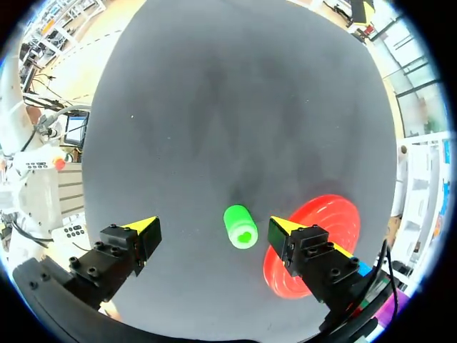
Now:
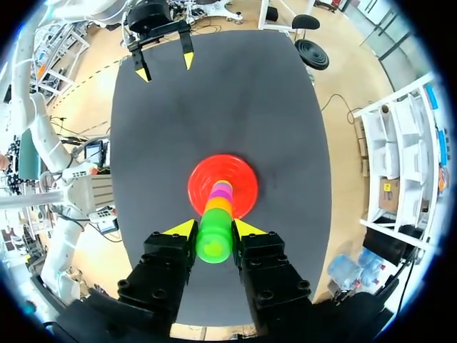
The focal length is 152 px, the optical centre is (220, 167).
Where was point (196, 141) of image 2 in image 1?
[304, 158]
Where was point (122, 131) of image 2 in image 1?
[118, 89]
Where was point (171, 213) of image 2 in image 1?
[214, 288]
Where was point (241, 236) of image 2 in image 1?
on the gripper
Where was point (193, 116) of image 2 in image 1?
[300, 102]
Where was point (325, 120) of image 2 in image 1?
hidden
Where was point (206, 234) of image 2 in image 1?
moved
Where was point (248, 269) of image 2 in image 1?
on the gripper
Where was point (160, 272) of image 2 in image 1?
on the gripper
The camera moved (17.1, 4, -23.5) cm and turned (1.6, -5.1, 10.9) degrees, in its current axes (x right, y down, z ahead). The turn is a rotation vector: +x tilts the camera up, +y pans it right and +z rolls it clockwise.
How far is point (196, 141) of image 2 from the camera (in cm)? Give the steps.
In image 1: (304, 158)
Lens distortion: too large to triangulate
Depth: about 38.5 cm
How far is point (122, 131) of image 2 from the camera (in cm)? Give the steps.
In image 1: (118, 89)
Lens distortion: too large to triangulate
Depth: about 40.6 cm
